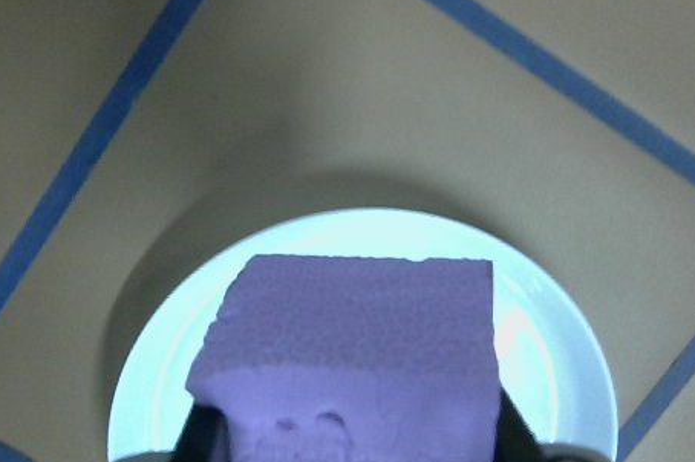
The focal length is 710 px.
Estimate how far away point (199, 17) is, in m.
0.25
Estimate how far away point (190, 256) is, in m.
0.27
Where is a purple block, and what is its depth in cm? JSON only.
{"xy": [348, 369], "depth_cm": 13.3}
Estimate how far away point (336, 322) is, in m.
0.15
